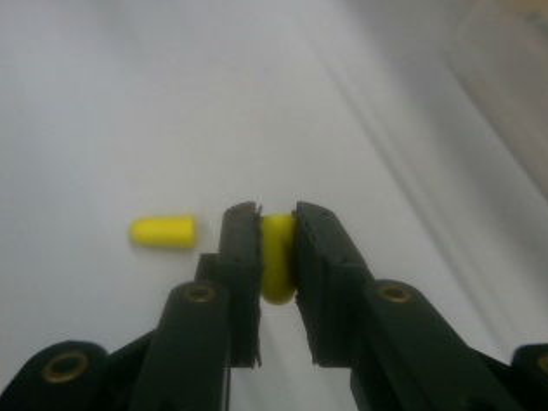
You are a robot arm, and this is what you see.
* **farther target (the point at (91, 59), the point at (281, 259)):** the point at (91, 59)
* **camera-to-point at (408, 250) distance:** 16.1 cm
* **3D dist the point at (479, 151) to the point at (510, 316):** 7.4 cm
